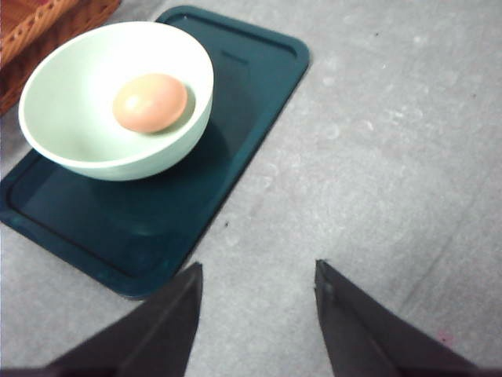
(1) To photograph it on a seamless paper sweep, which of the egg seen at [150, 102] or the bowl seen at [68, 123] would need the longer sheet?
Solution: the bowl
(2) Is the egg seen at [150, 102] most distant from the left or right edge of the photo?
Solution: right
